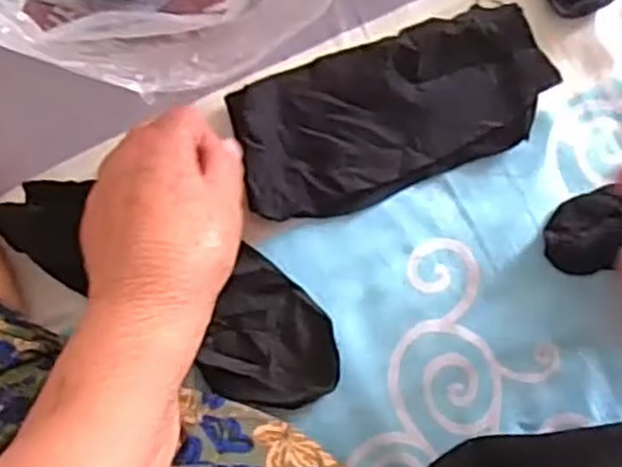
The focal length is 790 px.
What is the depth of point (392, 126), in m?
0.39
